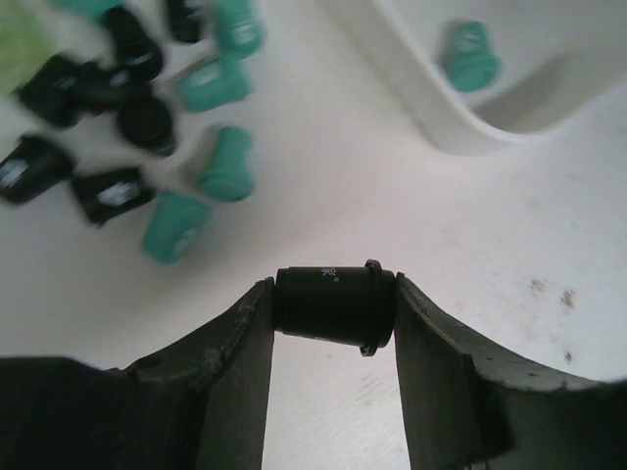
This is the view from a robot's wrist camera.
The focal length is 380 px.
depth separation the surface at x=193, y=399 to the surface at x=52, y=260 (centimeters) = 18.4
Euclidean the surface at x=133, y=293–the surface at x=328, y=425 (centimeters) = 15.6
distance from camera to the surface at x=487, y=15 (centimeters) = 30.8
